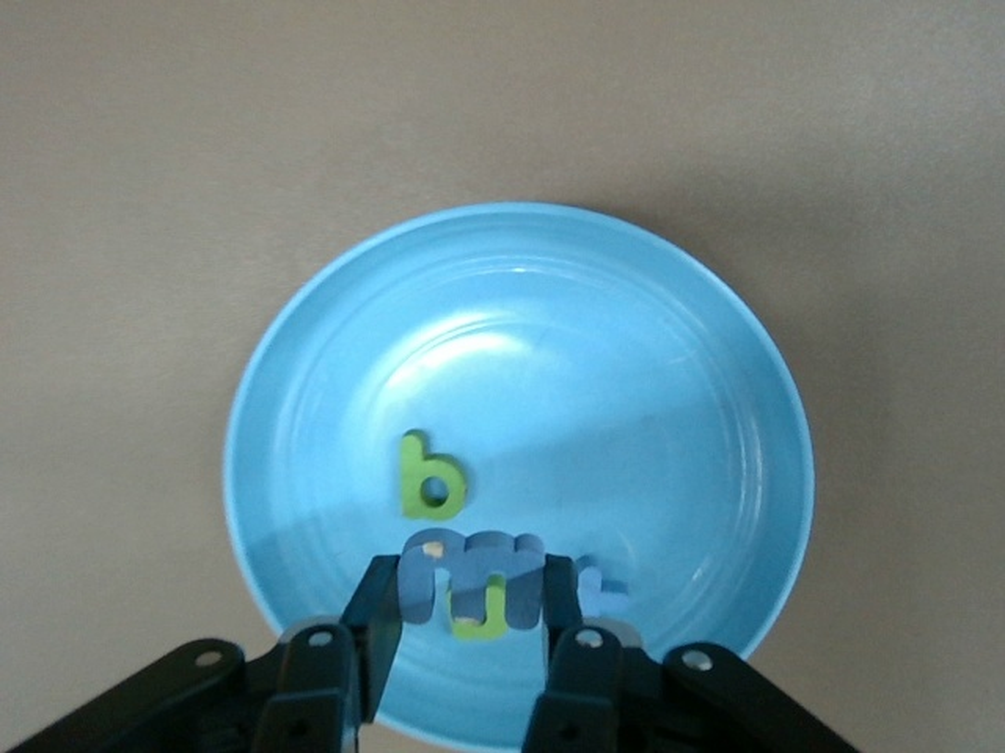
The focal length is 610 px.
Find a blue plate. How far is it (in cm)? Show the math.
Pixel: (608, 396)
Edge pixels: (234, 405), (809, 445)
Size in pixels = √((809 − 234)² + (445 − 405)²) = 576 px
Real size ≈ 19.0 cm
Distance = focal length × real size / size in pixels = 610 × 19.0 / 576 = 20.1 cm
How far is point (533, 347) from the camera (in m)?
0.218
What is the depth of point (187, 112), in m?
0.212
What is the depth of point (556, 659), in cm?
11.1
